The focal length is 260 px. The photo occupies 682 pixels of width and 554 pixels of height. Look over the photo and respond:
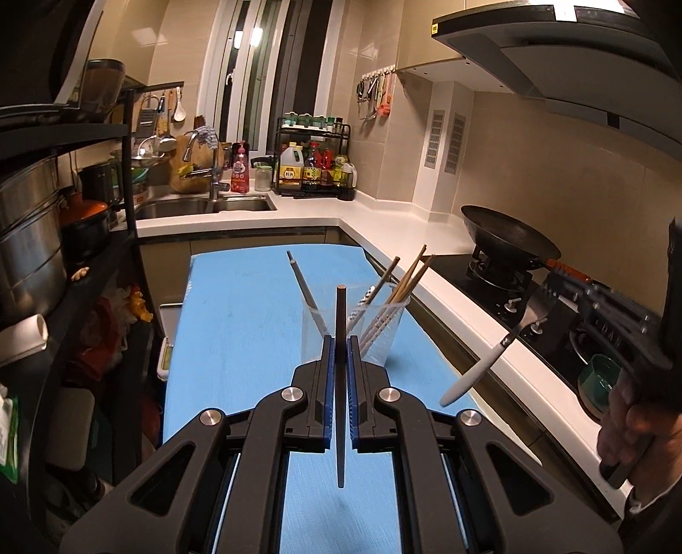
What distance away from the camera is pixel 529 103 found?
0.674 meters

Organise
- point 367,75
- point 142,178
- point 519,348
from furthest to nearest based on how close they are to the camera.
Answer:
point 367,75 → point 142,178 → point 519,348

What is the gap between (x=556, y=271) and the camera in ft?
0.574

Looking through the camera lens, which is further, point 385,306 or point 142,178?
point 142,178

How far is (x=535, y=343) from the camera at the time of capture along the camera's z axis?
0.443m

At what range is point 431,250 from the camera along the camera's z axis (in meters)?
0.848

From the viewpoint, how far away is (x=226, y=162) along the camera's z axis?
3.950ft

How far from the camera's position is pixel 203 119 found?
1124 millimetres

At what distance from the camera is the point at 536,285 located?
2.371 feet

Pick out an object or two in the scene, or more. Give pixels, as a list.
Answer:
- dark chopstick (341, 383)
- clear cup (356, 328)
- spatula (494, 353)

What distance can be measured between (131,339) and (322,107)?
5.123 ft

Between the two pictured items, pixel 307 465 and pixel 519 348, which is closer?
pixel 307 465

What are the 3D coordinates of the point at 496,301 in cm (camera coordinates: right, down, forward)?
(40.1, 6.1, 59.2)

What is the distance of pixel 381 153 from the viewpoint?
1.115 metres

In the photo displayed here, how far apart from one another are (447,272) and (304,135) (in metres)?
1.086

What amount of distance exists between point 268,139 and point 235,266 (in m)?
1.036

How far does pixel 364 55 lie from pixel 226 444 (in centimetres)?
169.4

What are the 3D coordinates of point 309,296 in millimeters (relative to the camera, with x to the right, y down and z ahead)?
(-40, 25, 331)
